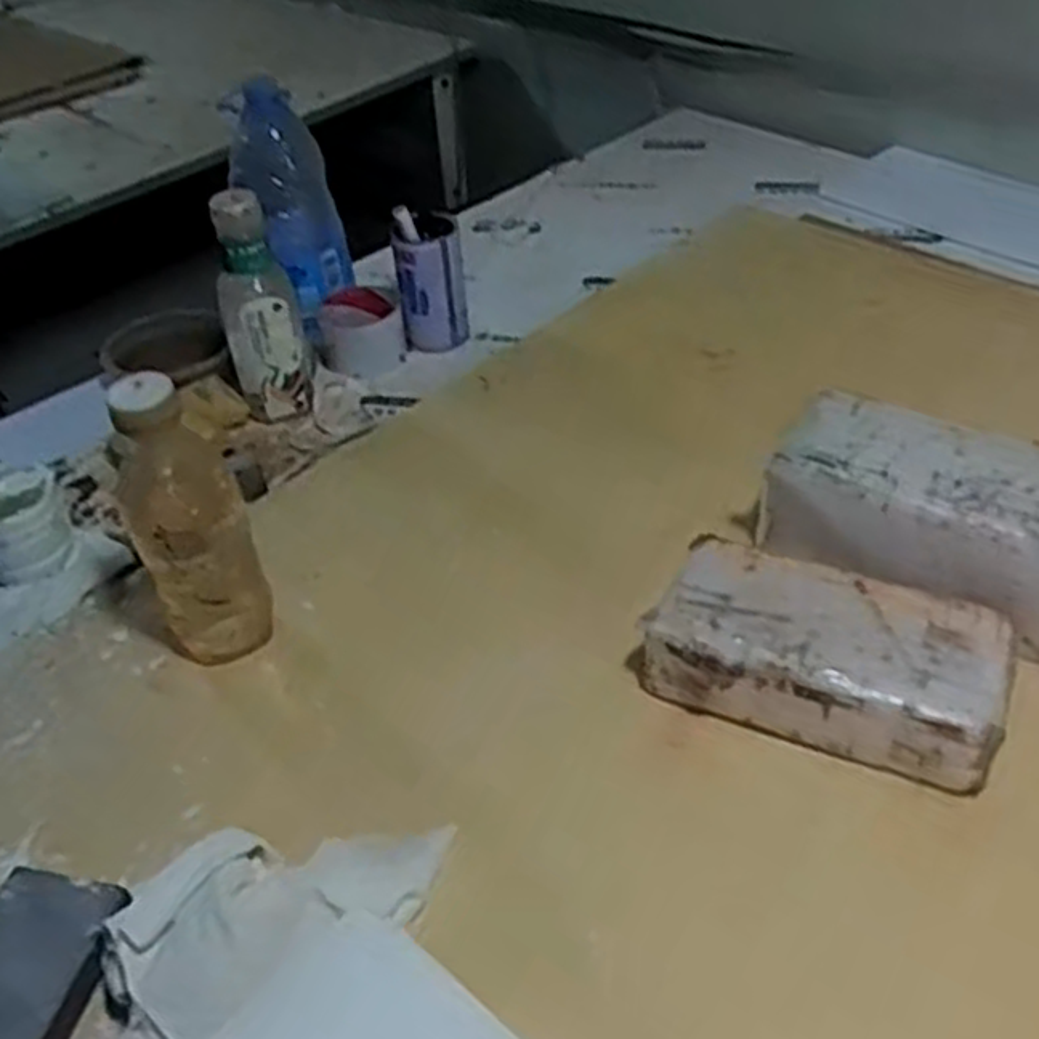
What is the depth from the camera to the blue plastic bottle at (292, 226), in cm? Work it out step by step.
Edges: (257, 76), (318, 347)
Actual size across the view ~ 25.7 cm
Apparent size = sqrt((318 - 257)**2 + (347 - 76)**2) = 278 px
Focal length ~ 1100 px
Distance from the camera = focal length * actual size / apparent size = 1100 * 25.7 / 278 = 101.7 cm
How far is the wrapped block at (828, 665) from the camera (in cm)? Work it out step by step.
Edges: (645, 616), (1005, 731)
Actual size across the view ~ 23.3 cm
Apparent size = sqrt((1005 - 645)**2 + (731 - 616)**2) = 378 px
Distance from the camera = focal length * actual size / apparent size = 1100 * 23.3 / 378 = 67.8 cm
